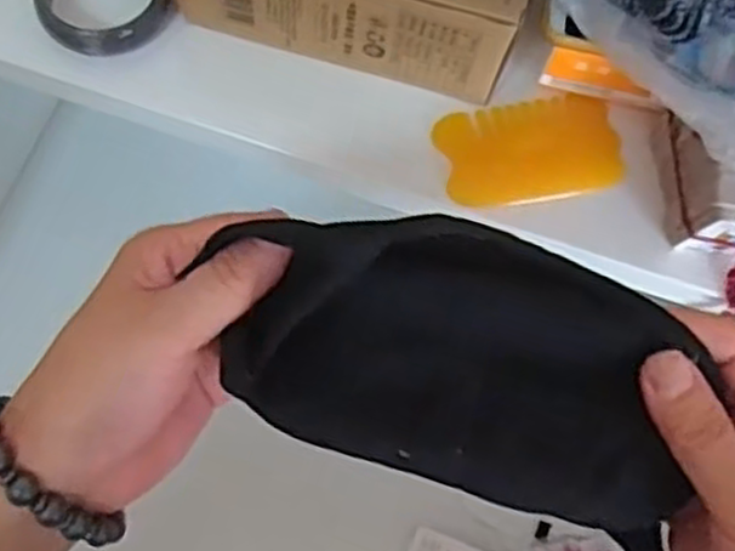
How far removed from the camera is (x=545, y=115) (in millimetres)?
464

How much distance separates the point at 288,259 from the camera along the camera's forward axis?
0.31 metres

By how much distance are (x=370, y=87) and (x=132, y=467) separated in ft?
1.02

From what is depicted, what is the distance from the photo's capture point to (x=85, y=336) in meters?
0.30

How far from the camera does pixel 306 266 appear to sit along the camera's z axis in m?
0.31

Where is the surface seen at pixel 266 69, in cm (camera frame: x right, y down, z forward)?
(-6.3, -12.8, 54.1)

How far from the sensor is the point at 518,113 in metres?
0.46

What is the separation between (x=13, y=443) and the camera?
298mm

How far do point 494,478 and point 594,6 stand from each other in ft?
0.68

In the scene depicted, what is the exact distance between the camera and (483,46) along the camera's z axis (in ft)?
1.35

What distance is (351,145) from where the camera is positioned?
584mm

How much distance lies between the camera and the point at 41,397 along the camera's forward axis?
302 mm

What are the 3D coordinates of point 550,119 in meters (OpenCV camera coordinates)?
(0.095, -0.082, 0.463)

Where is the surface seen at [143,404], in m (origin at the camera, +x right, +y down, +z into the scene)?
(-0.074, 0.041, 0.304)

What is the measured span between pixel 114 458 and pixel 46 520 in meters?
0.03
